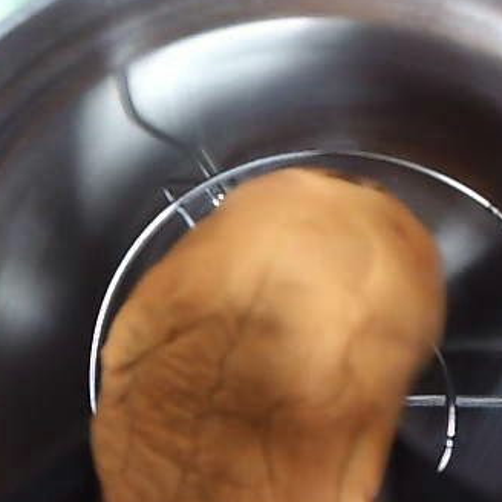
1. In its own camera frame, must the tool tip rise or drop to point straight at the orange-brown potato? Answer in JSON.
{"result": "up"}
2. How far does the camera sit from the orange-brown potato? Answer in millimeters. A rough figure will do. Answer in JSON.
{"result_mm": 97}
